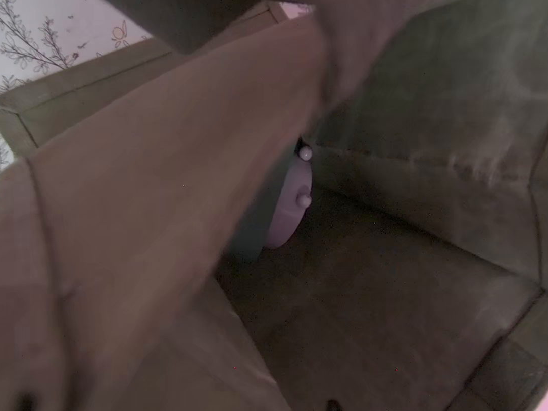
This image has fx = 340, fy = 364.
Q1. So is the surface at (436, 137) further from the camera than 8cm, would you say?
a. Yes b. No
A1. a. Yes

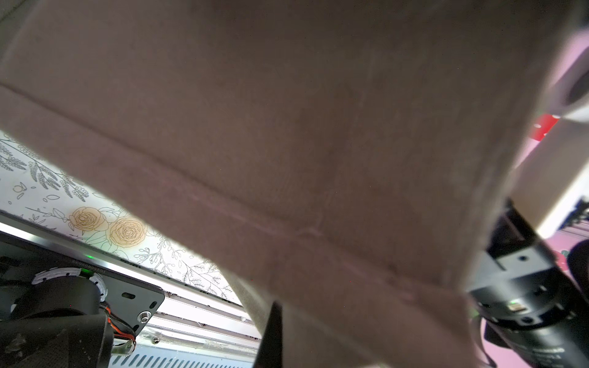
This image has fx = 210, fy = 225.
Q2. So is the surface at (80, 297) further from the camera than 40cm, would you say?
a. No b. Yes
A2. a. No

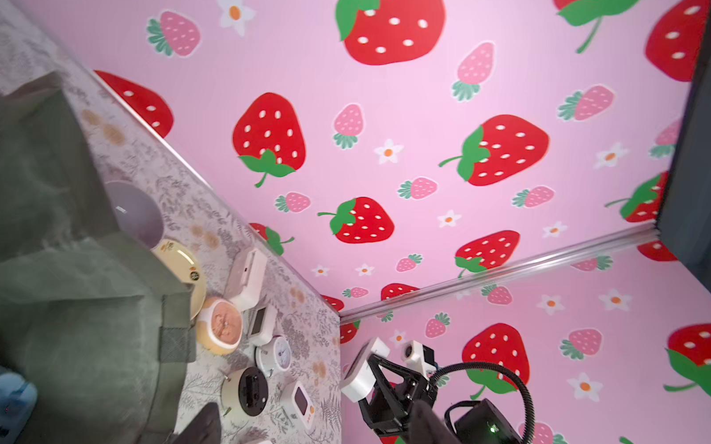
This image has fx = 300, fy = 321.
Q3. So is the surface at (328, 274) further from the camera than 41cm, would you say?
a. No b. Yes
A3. b. Yes

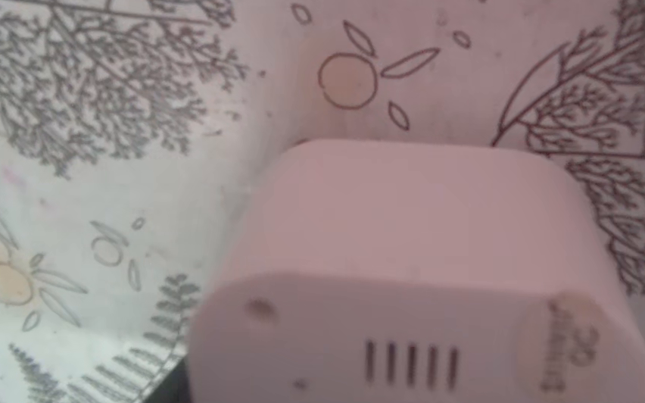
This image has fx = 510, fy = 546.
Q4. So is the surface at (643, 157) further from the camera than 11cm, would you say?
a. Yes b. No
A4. b. No

